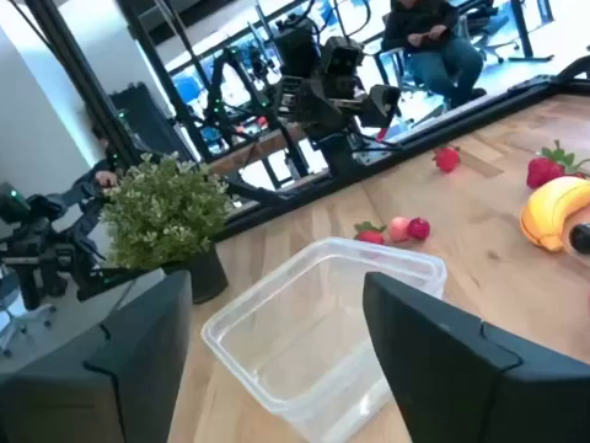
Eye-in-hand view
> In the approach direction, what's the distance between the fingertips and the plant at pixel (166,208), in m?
0.380
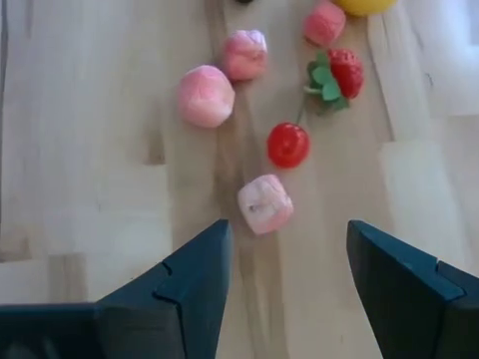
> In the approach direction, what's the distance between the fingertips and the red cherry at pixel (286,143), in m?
0.081
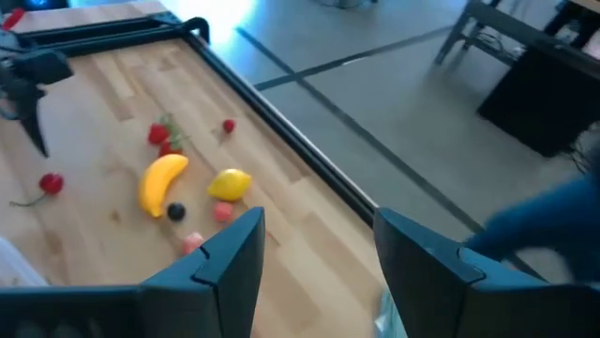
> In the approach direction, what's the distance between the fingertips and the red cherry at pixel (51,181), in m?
0.251
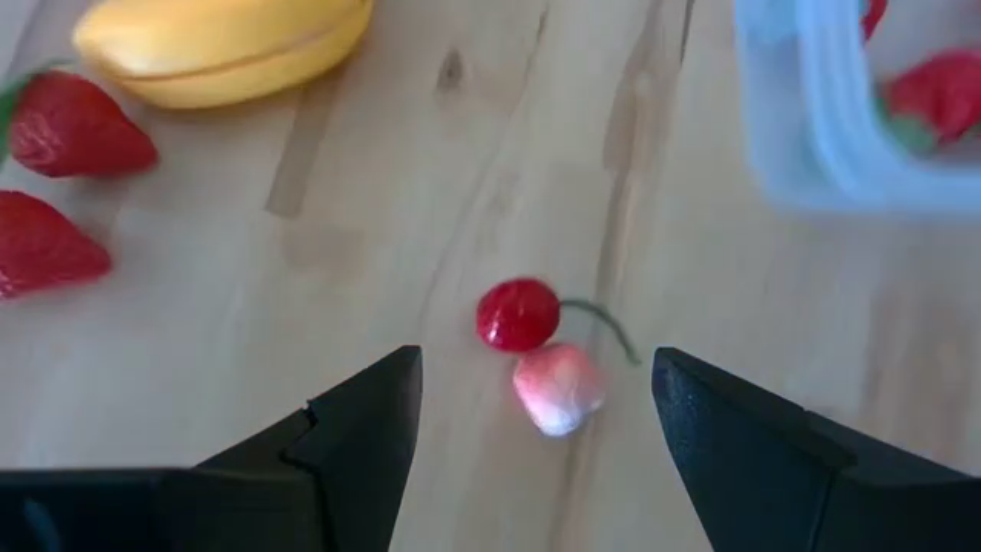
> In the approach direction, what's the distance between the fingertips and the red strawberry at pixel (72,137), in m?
0.050
